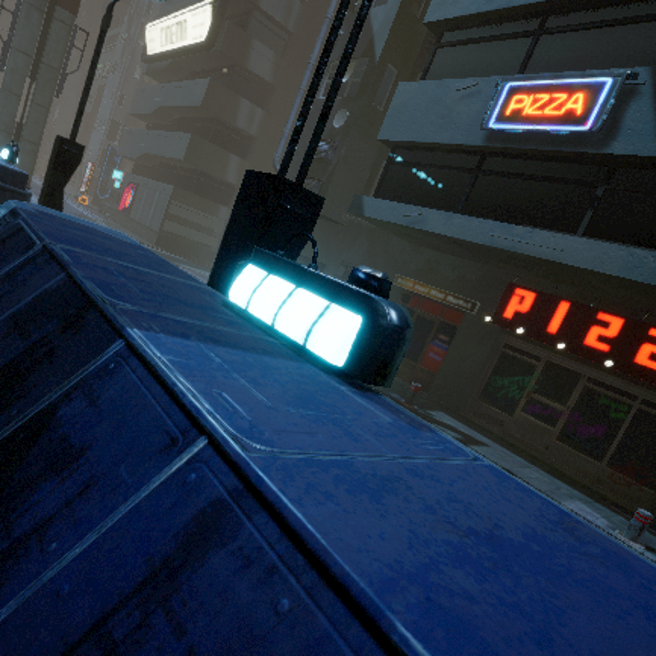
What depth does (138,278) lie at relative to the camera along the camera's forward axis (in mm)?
2782

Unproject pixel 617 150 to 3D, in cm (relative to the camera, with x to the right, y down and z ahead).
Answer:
(493, -306, 917)

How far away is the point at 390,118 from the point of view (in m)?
13.1

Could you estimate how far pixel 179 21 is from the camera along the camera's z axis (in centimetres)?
2874

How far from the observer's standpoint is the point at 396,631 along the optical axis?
2.43 ft

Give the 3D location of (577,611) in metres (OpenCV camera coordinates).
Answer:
(0.50, 0.58, 1.04)

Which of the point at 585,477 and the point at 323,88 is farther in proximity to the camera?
the point at 323,88

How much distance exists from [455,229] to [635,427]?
5.68 m

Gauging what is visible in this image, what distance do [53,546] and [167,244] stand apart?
2825 cm

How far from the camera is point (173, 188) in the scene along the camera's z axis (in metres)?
26.6

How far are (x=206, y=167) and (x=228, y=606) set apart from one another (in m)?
29.1

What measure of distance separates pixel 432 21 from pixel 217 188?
18.5 metres

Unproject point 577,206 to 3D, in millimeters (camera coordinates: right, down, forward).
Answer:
(4593, -2255, 9774)

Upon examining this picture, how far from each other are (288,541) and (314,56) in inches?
768

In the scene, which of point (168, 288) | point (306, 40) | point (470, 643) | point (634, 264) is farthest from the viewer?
point (306, 40)

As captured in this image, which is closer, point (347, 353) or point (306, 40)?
point (347, 353)

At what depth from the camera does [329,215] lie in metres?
17.0

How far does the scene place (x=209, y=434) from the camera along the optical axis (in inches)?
45.9

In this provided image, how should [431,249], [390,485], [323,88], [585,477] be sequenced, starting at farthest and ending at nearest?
[323,88]
[431,249]
[585,477]
[390,485]

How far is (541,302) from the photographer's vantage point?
40.4 feet

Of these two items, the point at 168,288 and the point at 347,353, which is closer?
the point at 347,353

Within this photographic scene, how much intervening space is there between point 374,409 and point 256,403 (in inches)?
26.5

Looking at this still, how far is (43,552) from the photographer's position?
41.6 inches
